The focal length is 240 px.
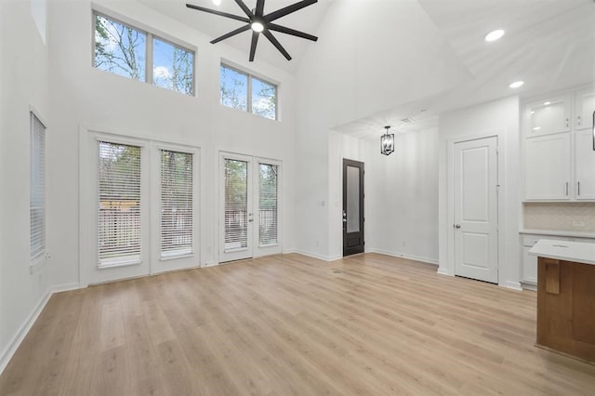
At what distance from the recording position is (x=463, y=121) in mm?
4293

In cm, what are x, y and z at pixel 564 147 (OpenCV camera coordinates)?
(399, -76, 354)

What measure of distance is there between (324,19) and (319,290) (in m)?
6.16

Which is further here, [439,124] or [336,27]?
[336,27]

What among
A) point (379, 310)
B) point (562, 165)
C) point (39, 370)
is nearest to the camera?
point (39, 370)

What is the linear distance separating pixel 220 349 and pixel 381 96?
15.4ft

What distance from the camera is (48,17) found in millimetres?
3598

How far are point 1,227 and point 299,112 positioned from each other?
5838mm

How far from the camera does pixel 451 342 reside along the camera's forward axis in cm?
229

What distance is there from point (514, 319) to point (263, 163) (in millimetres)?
5273

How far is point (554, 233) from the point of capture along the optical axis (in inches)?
135

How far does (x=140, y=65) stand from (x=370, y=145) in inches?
221

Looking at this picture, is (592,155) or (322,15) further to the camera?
(322,15)

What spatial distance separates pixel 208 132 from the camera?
5.14 meters

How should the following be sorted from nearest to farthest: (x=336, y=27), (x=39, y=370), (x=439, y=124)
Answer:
(x=39, y=370)
(x=439, y=124)
(x=336, y=27)

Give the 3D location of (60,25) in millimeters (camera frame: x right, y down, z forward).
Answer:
(-3692, -2691, 3697)

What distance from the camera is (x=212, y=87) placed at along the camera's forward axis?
17.1 feet

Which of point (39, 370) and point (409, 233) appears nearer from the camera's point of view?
point (39, 370)

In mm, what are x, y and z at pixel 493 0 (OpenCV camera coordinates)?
(1687, -1703, 2043)

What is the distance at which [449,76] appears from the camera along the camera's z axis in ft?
11.7

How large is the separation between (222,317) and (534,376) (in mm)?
2895

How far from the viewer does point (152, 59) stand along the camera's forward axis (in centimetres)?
466

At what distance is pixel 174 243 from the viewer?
4.66 m
